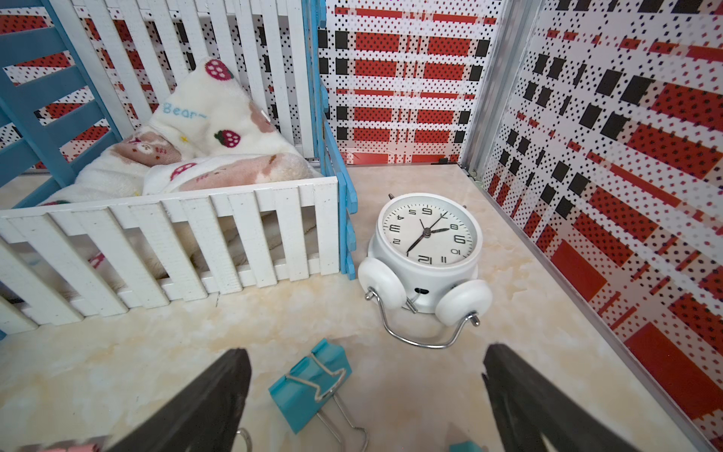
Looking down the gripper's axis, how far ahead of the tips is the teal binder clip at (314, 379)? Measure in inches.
1.8 in
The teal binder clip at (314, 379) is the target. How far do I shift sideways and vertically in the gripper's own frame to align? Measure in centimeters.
left by 3.4 cm / down by 7.7 cm
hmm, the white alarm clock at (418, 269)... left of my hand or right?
right
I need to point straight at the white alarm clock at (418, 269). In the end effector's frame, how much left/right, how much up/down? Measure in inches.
right by 1.8 in / down by 1.6 in
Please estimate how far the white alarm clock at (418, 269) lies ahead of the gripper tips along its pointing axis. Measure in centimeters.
11.3 cm
